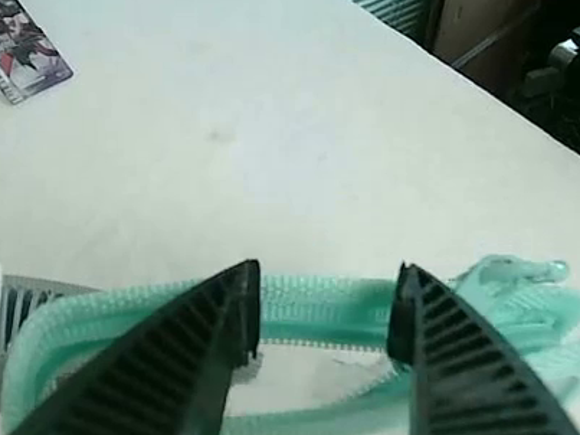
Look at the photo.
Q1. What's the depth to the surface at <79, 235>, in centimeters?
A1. About 35.8 cm from the camera.

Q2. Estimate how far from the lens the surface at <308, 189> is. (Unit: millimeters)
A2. Depth: 401 mm.

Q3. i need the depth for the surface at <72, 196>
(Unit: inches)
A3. Maybe 14.6 in.

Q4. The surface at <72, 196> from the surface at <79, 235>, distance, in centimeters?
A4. It comes to 2.7 cm.

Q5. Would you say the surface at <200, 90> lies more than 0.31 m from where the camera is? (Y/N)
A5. Y

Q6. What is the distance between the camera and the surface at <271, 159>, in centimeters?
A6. Close to 41.0 cm.

